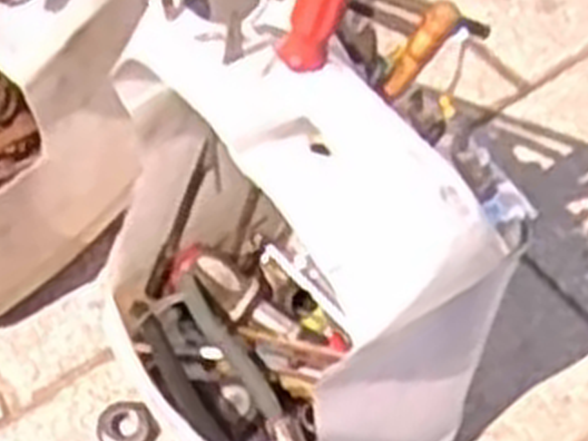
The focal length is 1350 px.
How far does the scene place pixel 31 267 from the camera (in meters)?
0.935

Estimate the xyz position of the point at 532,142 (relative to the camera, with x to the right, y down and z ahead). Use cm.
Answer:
(18.6, -6.2, 109.2)

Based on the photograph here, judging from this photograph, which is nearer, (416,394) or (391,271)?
(391,271)

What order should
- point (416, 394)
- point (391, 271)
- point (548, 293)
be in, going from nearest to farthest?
point (391, 271)
point (416, 394)
point (548, 293)

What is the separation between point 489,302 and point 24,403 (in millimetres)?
348

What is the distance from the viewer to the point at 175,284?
3.115ft

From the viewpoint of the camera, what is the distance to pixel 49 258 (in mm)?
945

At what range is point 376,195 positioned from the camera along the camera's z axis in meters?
0.677

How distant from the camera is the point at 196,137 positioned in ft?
2.783

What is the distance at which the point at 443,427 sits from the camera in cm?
87.7

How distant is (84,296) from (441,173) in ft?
1.335

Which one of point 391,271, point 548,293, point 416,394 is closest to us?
point 391,271

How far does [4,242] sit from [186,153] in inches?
5.48

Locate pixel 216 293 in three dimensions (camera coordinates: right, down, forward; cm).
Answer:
(-5.4, 5.1, 94.3)

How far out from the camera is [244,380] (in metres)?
0.926

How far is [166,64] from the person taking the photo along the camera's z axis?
73.4 centimetres

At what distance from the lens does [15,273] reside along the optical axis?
92.7cm

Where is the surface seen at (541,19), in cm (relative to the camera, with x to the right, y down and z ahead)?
(20.6, -16.9, 116.3)

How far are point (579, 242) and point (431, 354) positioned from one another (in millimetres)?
283

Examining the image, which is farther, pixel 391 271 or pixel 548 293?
pixel 548 293

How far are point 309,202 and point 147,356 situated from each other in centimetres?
27.5

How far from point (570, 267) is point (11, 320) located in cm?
41.5
